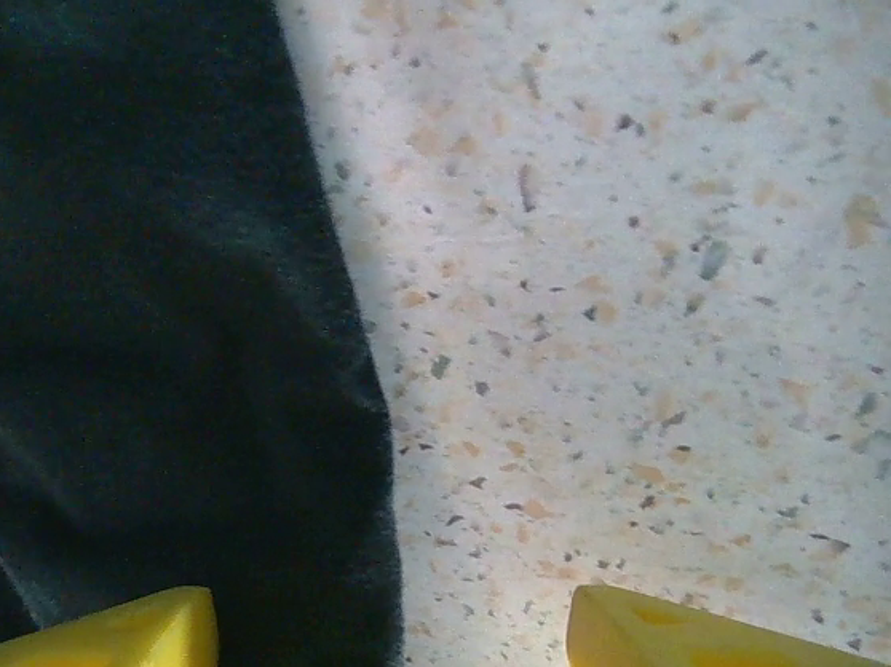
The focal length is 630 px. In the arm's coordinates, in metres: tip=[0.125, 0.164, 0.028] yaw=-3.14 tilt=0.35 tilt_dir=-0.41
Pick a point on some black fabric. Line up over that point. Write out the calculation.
Black fabric: at (126, 399)
Going straight down, the gripper lands at: (428, 542)
Offset right in the picture: about -0.054 m
Offset up in the picture: about 0.025 m
Picture right, in the arm's axes = (cos(yaw), sin(yaw)) = (cos(-3.14), sin(-3.14)) = (-1.000, -0.002)
Picture up, in the arm's axes = (-sin(yaw), cos(yaw)) = (0.002, -1.000)
Move = offset right * picture right + offset up * picture up = -0.054 * (-1.000, -0.002) + 0.025 * (0.002, -1.000) = (0.054, -0.025) m
Target = tip + move = (0.125, 0.164) + (0.054, -0.025) = (0.179, 0.139) m
Distance to move = sqrt(0.054^2 + (-0.025)^2) = 0.060 m
Lined up before the move (within 0.02 m)? 0.060 >= 0.02, so no
